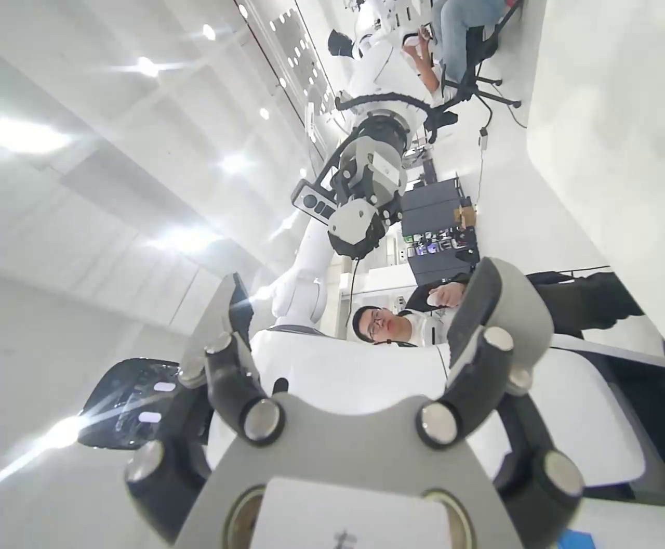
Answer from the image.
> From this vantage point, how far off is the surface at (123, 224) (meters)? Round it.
3.74 m
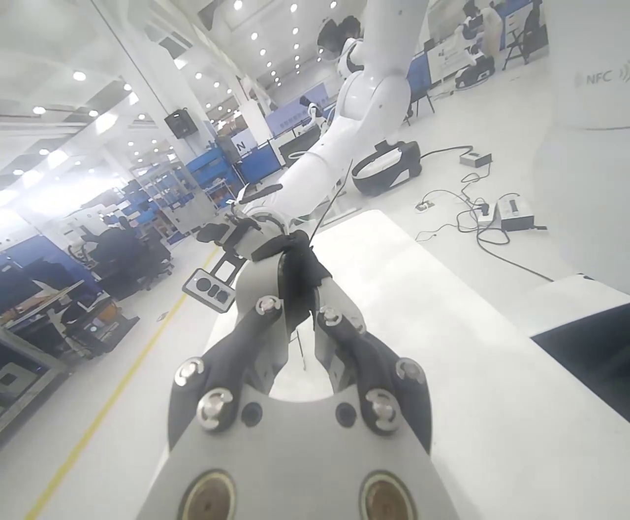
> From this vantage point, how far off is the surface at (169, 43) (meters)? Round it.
4.69 m
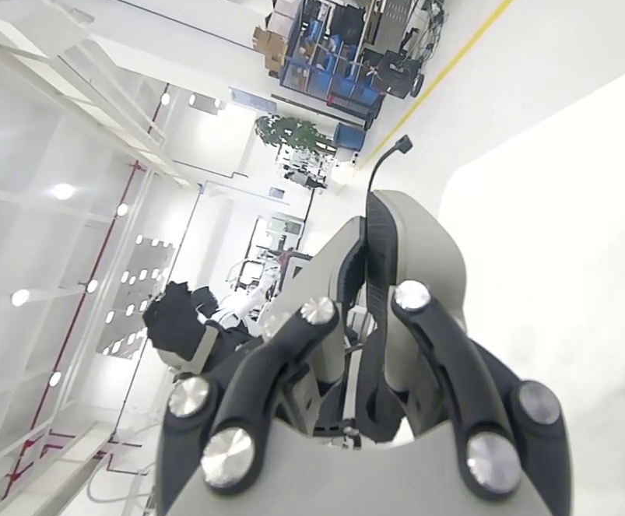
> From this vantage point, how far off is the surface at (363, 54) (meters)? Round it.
3.74 m
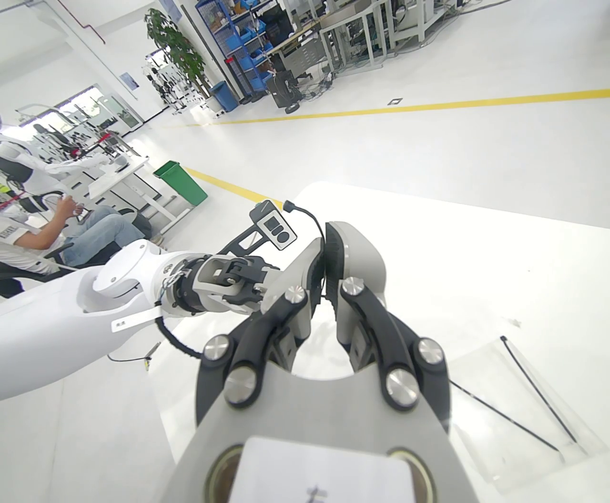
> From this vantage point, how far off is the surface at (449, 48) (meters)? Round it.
2.51 m
